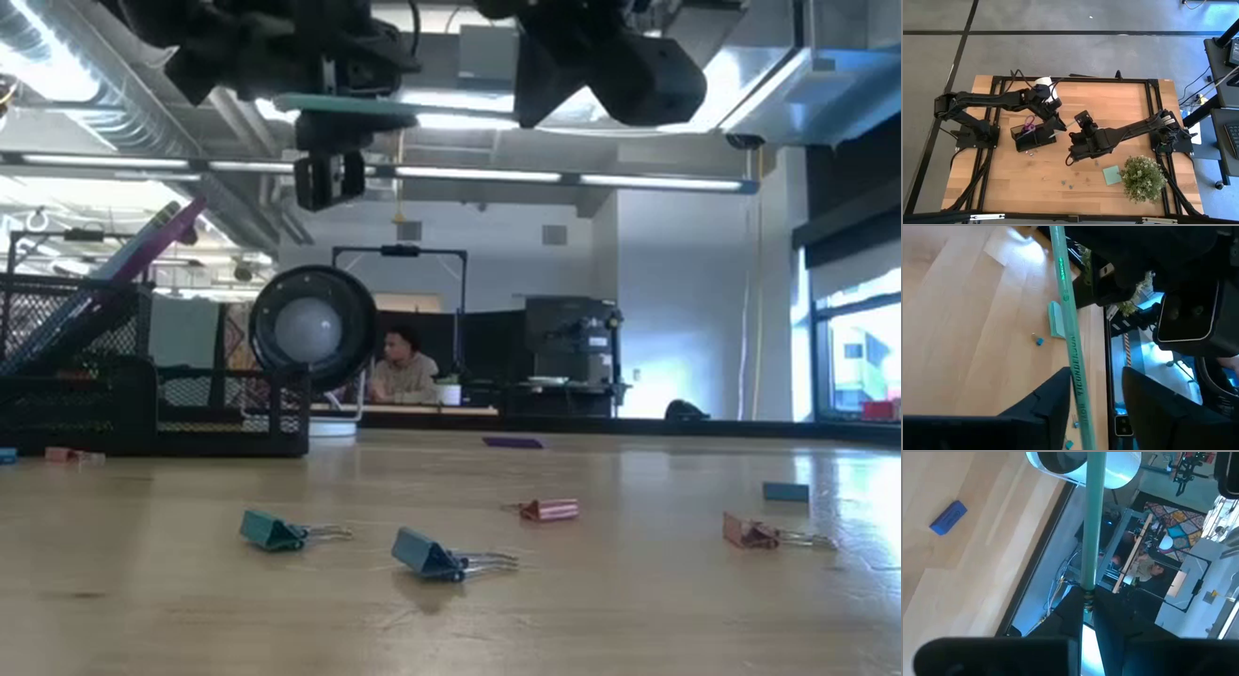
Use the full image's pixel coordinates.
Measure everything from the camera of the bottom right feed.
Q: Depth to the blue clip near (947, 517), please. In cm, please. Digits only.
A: 25.6
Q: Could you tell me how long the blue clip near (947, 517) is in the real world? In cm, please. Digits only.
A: 5.1
